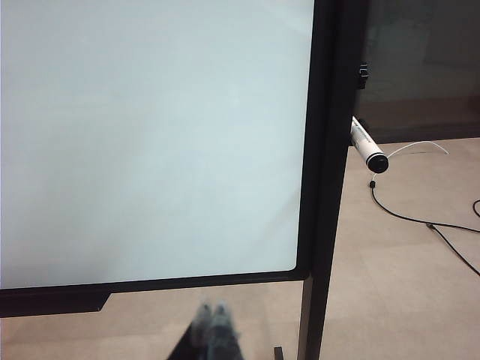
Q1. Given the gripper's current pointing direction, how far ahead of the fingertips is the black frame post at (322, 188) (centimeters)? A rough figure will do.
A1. 21 cm

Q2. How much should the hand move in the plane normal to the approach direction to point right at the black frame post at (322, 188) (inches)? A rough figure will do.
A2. 3 in right; 4 in down

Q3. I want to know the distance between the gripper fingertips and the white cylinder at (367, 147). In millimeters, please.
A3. 217 mm

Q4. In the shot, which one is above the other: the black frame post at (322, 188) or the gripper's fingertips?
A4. the black frame post at (322, 188)

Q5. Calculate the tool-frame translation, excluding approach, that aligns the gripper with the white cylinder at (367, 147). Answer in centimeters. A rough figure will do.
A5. 10 cm right; 4 cm down

